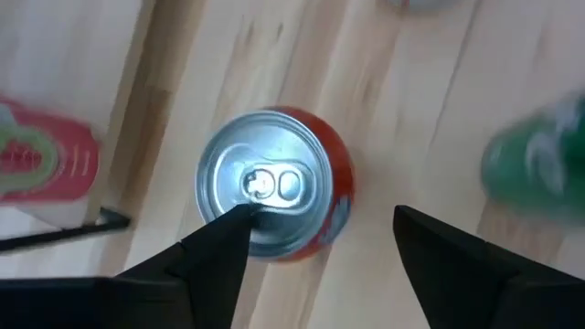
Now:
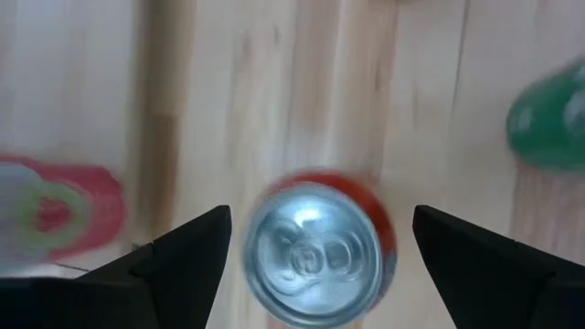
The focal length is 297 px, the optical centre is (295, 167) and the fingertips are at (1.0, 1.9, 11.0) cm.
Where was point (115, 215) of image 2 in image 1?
[88, 172]
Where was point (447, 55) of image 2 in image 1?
[439, 78]
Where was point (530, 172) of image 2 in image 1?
[496, 210]
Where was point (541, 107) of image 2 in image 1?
[509, 145]
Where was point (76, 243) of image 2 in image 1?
[40, 191]
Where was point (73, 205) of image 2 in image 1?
[43, 153]
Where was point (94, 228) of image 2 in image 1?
[62, 180]
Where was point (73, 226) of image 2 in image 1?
[38, 173]
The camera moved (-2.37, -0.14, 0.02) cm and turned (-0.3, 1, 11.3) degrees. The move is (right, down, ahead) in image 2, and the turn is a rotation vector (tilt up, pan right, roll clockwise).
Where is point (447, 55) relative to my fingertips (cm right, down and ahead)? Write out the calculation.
Match in image 1: (439, 78)
Lens distortion: small
With the camera's turn undone = (439, 78) rotated by (0.3, -1, -11.3) degrees = (413, 51)
Shift in x = 413 - 447 = -34 px
Pixels from centre = 413 - 295 = 118 px
Depth = (focal length × move right - pixels from centre × move ahead) / shift = (297 × (-2.37) - 118 × 0.02) / (-34) = (-703.89 - 2.36) / (-34) = -706.25 / (-34) = 20.8 cm
Right of the camera ≈ 10.8 cm
Down from the camera ≈ -8.0 cm
From the fingertips = (right, down, depth) - fingertips = (10.8, -8.0, 20.8) - (1.0, 1.9, 11.0) = (9.8, -9.9, 9.8) cm
Between the fingers? no
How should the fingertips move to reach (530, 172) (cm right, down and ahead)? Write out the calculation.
Match in image 1: (496, 210)
Lens distortion: small
With the camera's turn undone = (496, 210) rotated by (0.3, -1, -11.3) degrees = (493, 169)
Shift in x = 493 - 530 = -37 px
Pixels from centre = 493 - 295 = 198 px
Depth = (focal length × move right - pixels from centre × move ahead) / shift = (297 × (-2.37) - 198 × 0.02) / (-37) = (-703.89 - 3.96) / (-37) = -707.85 / (-37) = 19.1 cm
Right of the camera ≈ 15.3 cm
Down from the camera ≈ 0.3 cm
From the fingertips = (right, down, depth) - fingertips = (15.3, 0.3, 19.1) - (1.0, 1.9, 11.0) = (14.3, -1.6, 8.1) cm
Between the fingers? no
